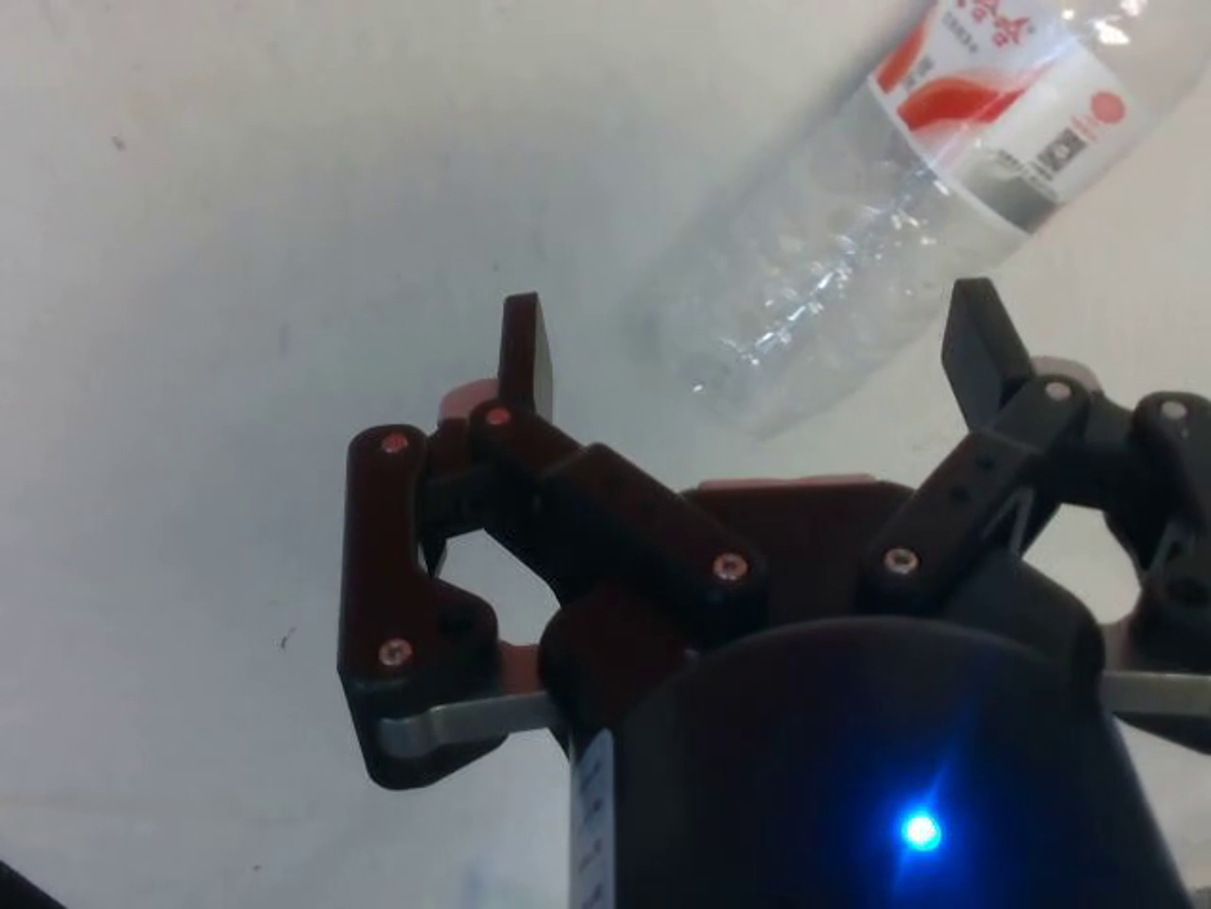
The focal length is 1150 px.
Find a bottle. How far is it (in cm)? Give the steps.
Position in the image: (907, 209)
Edges: (852, 87), (1003, 257)
Span in the image = √((1003 − 852)² + (257 − 87)²) = 227 px
Real span ≈ 7.0 cm
Depth = focal length × real span / span in the image = 1150 × 7.0 / 227 = 35.5 cm
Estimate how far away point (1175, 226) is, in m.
0.42
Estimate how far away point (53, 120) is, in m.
0.35
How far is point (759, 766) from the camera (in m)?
0.11
